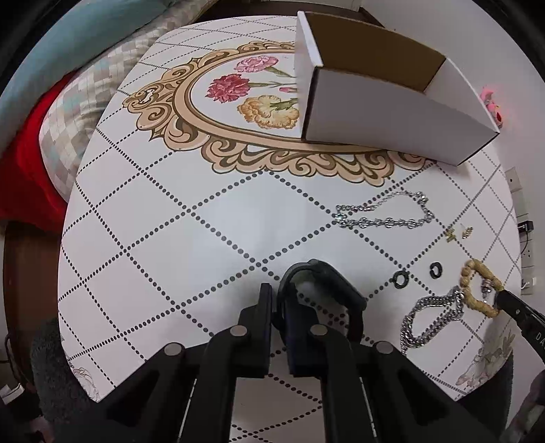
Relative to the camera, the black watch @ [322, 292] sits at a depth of 12.6 cm.
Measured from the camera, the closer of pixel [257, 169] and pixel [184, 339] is pixel [184, 339].
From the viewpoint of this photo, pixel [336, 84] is 10.1 cm away.
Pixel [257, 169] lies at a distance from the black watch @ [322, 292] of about 9.4 cm.
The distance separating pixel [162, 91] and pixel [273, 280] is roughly 22.1 cm.
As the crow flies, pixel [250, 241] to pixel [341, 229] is 6.1 cm.
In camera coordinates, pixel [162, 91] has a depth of 17.7 cm.
